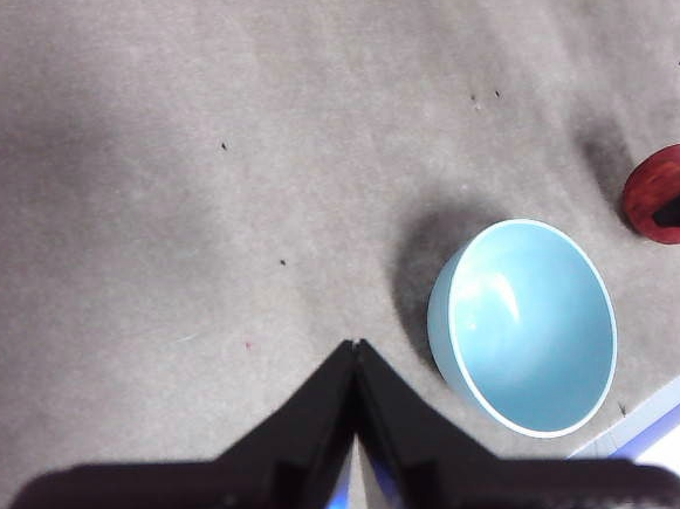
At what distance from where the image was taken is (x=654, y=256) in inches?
16.87

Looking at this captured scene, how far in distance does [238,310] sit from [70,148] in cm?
11.5

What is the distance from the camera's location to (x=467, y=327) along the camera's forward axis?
0.34 m

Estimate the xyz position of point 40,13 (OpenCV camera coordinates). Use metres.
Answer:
(-0.153, -0.123, 0.275)

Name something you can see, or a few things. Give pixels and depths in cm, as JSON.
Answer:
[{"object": "matte grey table", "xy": [206, 144], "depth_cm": 29.6}]

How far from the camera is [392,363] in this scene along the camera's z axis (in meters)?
0.31

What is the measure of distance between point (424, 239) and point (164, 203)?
0.521 feet

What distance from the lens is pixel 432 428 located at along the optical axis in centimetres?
8.7

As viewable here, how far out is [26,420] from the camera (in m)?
0.24

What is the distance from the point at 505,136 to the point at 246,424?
26.8cm

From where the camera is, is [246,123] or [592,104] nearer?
[246,123]

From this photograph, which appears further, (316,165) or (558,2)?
(558,2)

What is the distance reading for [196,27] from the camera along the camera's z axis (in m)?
0.31

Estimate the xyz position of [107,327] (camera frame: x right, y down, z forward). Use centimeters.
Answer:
(-11.0, 3.4, 25.7)

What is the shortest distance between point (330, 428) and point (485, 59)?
0.37 meters

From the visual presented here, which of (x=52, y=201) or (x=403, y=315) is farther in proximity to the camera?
(x=403, y=315)

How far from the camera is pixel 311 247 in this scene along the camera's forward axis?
30.8 cm

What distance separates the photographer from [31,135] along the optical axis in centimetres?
26.1
